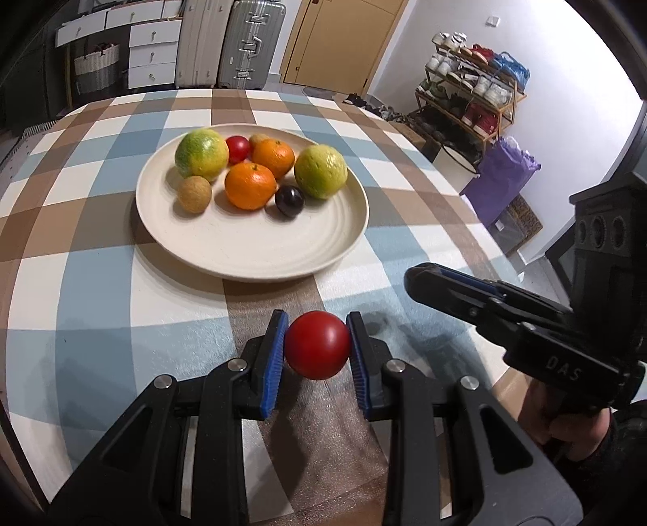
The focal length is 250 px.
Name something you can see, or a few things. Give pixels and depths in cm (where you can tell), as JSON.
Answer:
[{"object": "small red fruit", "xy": [237, 149], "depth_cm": 21.4}, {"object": "cream plate", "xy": [251, 251], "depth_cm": 17.6}, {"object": "shoe rack", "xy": [469, 100], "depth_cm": 117.6}, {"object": "dark plum", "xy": [289, 200], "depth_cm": 19.0}, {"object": "brown fruit", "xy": [194, 193], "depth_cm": 16.3}, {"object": "round table", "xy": [81, 259]}]

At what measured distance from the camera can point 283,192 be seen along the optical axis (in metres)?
0.19

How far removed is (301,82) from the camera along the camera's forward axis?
6.794ft

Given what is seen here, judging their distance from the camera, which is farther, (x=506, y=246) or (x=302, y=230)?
(x=506, y=246)

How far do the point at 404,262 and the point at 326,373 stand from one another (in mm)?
152

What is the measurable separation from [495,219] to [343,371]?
157.3 cm

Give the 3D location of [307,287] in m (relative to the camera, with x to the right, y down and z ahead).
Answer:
(-0.006, 0.024, 0.175)

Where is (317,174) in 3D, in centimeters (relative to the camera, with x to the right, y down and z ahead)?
(0.1, -6.6, 20.1)

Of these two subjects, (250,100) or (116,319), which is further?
(250,100)

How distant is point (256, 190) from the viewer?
18.1 cm

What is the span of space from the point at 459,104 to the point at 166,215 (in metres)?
1.83

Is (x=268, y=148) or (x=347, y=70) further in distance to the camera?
(x=347, y=70)

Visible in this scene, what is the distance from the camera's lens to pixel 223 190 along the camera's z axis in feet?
0.67

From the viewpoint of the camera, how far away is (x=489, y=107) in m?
1.02

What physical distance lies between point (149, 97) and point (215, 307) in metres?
0.41

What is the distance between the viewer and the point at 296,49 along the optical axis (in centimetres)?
174.1

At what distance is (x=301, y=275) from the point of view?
152mm

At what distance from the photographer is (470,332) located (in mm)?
197
